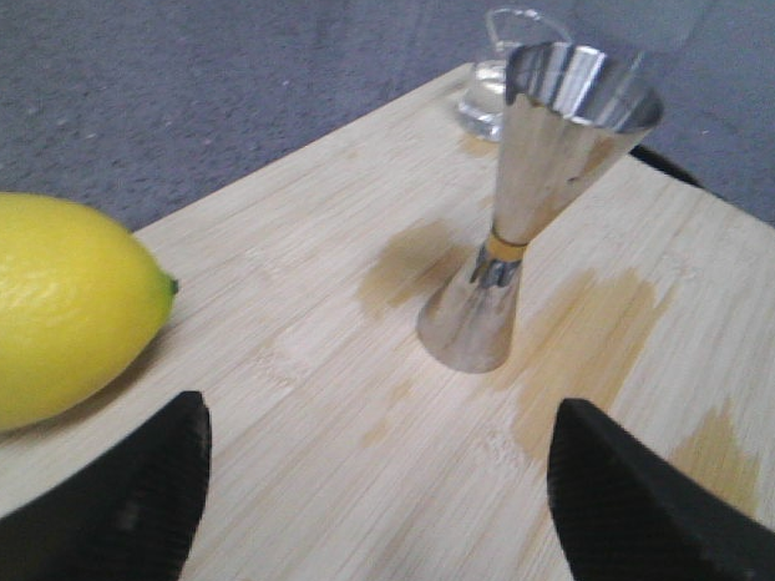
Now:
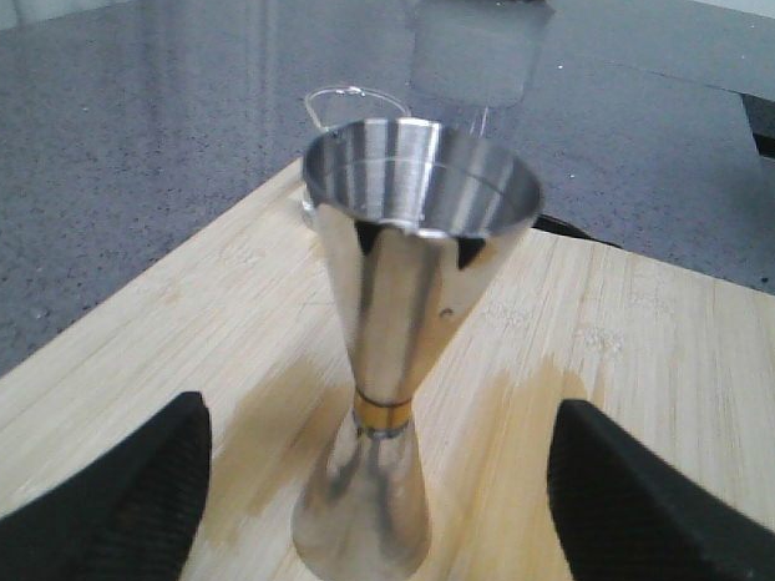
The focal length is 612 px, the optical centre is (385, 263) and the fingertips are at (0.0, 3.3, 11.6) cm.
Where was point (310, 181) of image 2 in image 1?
[511, 74]
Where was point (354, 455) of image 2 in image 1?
[476, 276]
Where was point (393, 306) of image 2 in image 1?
[535, 169]
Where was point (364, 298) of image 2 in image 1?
[521, 158]
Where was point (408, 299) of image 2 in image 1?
[546, 166]
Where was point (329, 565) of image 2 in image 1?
[439, 348]
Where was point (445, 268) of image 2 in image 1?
[582, 148]
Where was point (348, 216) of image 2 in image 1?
[528, 100]
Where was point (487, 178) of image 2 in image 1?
[625, 100]
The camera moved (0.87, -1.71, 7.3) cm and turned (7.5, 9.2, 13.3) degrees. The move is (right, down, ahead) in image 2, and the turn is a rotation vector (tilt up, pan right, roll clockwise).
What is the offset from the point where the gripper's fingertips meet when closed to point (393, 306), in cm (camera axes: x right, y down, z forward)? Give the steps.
Same point in image 1: (535, 169)
Lens distortion: small
Corrected for the turn = (535, 169) rotated by (-7.5, -9.2, -13.3) degrees = (418, 231)
Parallax in y = 231 − 306 = -75 px
Pixels from centre = 231 − 263 = -32 px
Depth = (focal length × move down − pixels from centre × move ahead) / parallax = (612 × (-1.71) − (-32) × 7.3) / (-75) = (-1046.52 − (-233.6)) / (-75) = -812.92 / (-75) = 10.8 cm
Right of the camera = (x − centre x) × depth / focal length = (393 − 385) × 10.8 / 612 = 0.1 cm
Down from the camera = (y − centre y) × depth / focal length = (306 − 263) × 10.8 / 612 = 0.8 cm
Offset = (right, down, depth) − fingertips = (0.1, 0.8, 10.8) − (0.0, 3.3, 11.6) = (0.1, -2.5, -0.8) cm
If I closed now, would that point be between the fingertips? no
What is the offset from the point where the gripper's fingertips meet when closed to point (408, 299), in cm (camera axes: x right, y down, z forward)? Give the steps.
Same point in image 1: (546, 166)
Lens distortion: small
Corrected for the turn = (546, 166) rotated by (-7.5, -9.2, -13.3) degrees = (427, 226)
Parallax in y = 226 − 299 = -73 px
Pixels from centre = 226 − 263 = -37 px
Depth = (focal length × move down − pixels from centre × move ahead) / parallax = (612 × (-1.71) − (-37) × 7.3) / (-73) = (-1046.52 − (-270.1)) / (-73) = -776.42 / (-73) = 10.6 cm
Right of the camera = (x − centre x) × depth / focal length = (408 − 385) × 10.6 / 612 = 0.4 cm
Down from the camera = (y − centre y) × depth / focal length = (299 − 263) × 10.6 / 612 = 0.6 cm
Offset = (right, down, depth) − fingertips = (0.4, 0.6, 10.6) − (0.0, 3.3, 11.6) = (0.4, -2.7, -1.0) cm
If I closed now, would that point be between the fingertips? no
